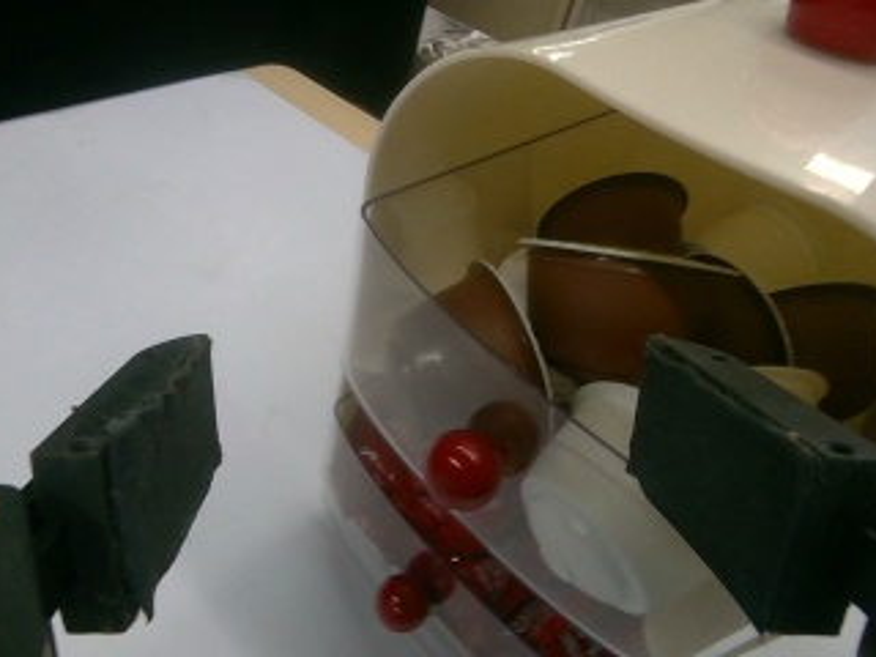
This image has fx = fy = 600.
Can you tell whether the small red ball @ (464,466) is broader than 30 millimetres? Yes or no?
no
At what distance from the camera does the small red ball @ (464,466) appear?
123 millimetres
